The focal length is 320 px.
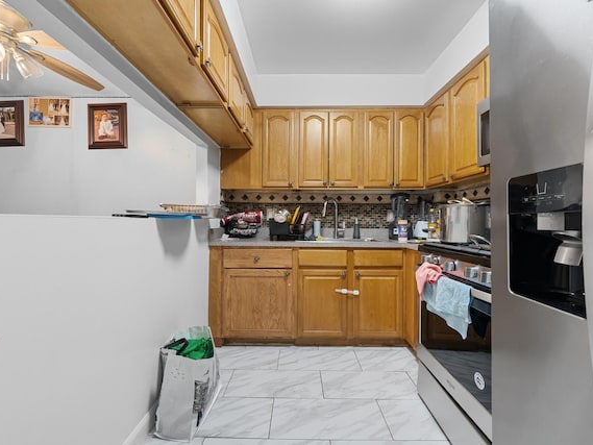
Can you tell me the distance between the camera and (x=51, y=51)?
240 cm

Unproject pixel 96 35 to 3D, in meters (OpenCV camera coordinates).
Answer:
(-0.74, -0.69, 1.20)

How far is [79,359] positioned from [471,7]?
2836 millimetres

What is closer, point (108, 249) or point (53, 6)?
point (53, 6)

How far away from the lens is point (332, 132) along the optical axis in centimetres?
306

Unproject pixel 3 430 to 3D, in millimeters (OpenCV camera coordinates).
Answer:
(-722, 514, 795)

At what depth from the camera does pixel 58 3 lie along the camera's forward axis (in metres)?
1.02

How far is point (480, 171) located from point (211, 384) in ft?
6.97

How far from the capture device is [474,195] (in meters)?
2.80

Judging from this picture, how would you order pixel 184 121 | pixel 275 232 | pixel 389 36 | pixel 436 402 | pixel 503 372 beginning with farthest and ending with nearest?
pixel 275 232
pixel 389 36
pixel 184 121
pixel 436 402
pixel 503 372

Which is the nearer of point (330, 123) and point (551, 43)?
point (551, 43)

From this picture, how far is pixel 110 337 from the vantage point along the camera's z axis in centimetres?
125

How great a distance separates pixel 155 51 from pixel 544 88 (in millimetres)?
1332

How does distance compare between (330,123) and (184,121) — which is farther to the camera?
(330,123)

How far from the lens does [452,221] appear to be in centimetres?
194

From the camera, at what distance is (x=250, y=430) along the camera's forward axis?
1.60 metres

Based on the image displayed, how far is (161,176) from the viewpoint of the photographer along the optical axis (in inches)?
110

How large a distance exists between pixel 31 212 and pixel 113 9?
2.68 m

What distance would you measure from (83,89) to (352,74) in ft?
7.83

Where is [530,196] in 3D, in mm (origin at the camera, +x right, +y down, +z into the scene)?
(508, -56, 704)

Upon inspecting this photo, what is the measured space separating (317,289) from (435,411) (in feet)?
4.12

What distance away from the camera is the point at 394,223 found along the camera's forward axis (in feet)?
10.7

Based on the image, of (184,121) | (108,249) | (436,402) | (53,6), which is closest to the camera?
(53,6)
